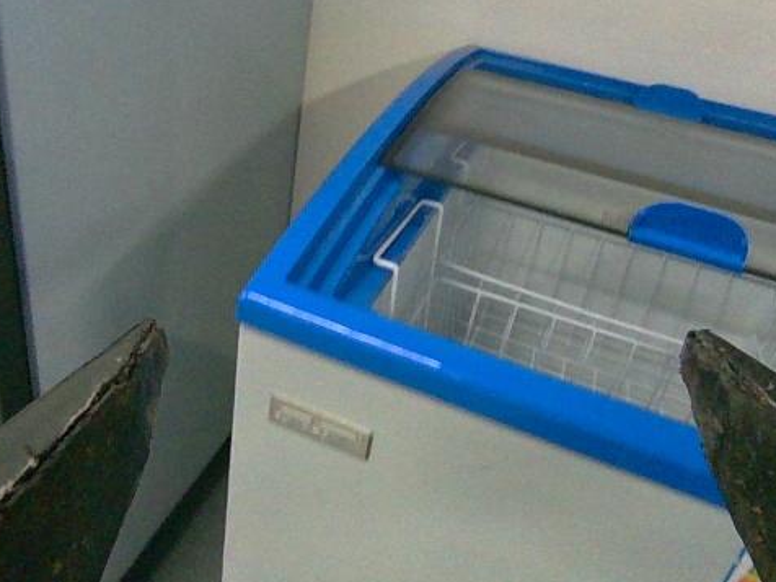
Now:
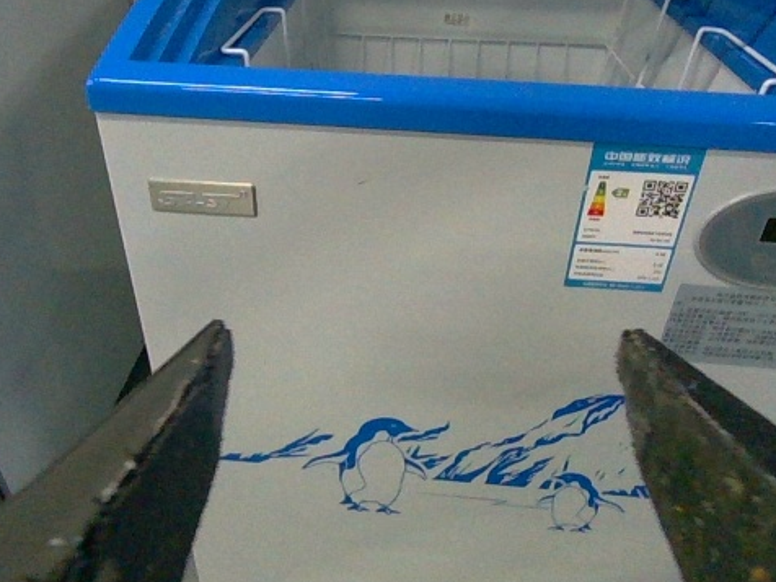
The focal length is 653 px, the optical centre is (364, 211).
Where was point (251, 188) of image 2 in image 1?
[369, 435]
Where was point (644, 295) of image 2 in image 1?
out of view
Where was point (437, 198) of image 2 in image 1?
[558, 508]
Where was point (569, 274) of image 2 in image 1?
out of view
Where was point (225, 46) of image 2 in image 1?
[378, 254]
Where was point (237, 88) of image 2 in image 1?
[377, 342]
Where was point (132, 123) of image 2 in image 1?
[272, 342]
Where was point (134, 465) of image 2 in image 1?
on the gripper
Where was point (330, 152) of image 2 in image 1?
[456, 430]
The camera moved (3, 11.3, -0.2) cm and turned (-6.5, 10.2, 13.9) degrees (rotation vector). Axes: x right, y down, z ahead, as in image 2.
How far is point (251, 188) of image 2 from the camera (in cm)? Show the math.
Same point in image 1: (369, 435)
Lens distortion: small
Corrected for the turn = (369, 435) rotated by (6.5, -10.2, -13.9) degrees = (298, 363)
Shift in y = 363 - 188 = 175 px
Pixels from centre = 363 - 211 = 152 px
Depth = (focal length · move down - pixels from centre · move ahead) / shift = (653 · 11.3 - 152 · (-0.2)) / 175 = (7378.9 - (-30.4)) / 175 = 7409.3 / 175 = 42.3 cm
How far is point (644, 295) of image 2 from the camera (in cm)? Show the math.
Same point in image 1: out of view, so can't triangulate
Depth by eye ≈ 43.2 cm
